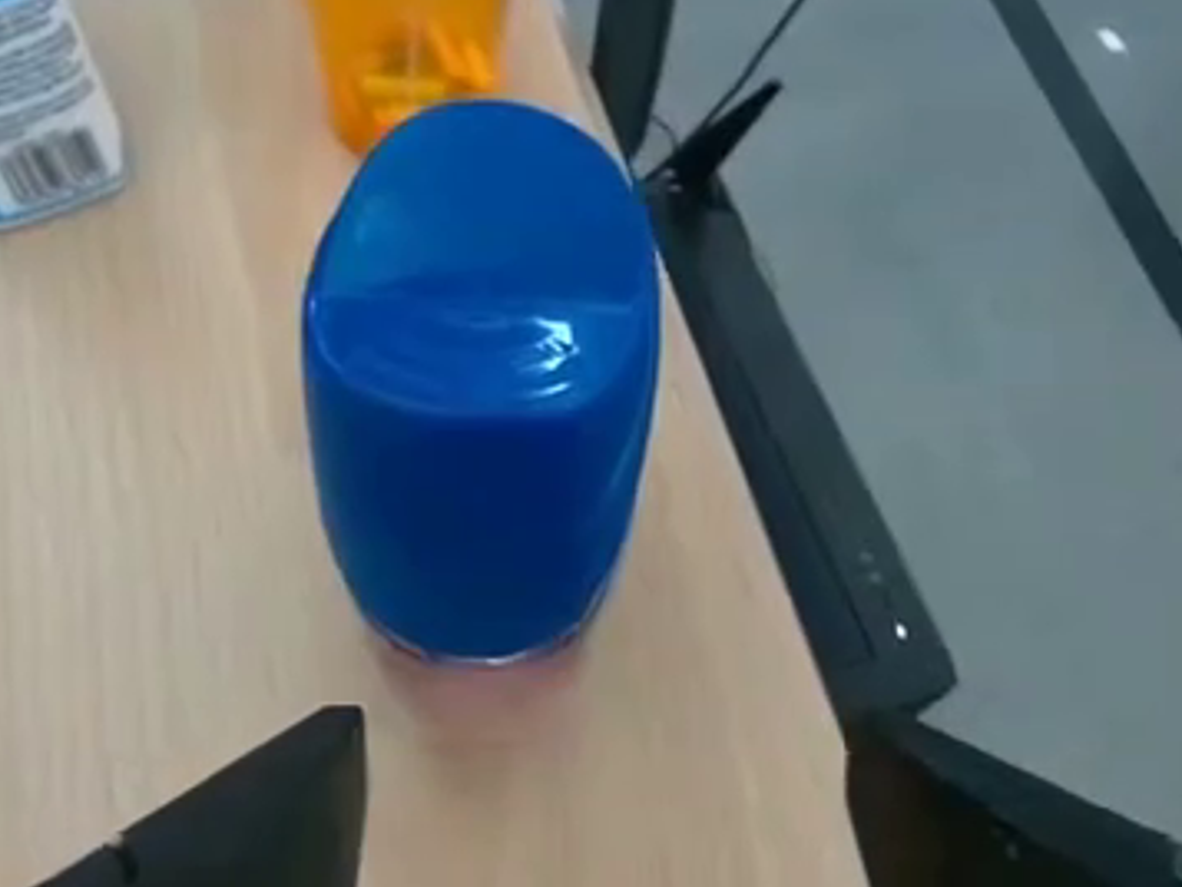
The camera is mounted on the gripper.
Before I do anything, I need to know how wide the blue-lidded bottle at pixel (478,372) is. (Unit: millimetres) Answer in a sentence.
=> In reality, the blue-lidded bottle at pixel (478,372) is 38 millimetres wide.
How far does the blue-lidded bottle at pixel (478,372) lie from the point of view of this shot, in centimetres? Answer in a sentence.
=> The depth of the blue-lidded bottle at pixel (478,372) is 11.2 centimetres.
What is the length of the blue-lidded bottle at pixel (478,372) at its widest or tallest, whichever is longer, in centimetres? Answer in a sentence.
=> At full length, the blue-lidded bottle at pixel (478,372) measures close to 7.2 centimetres.
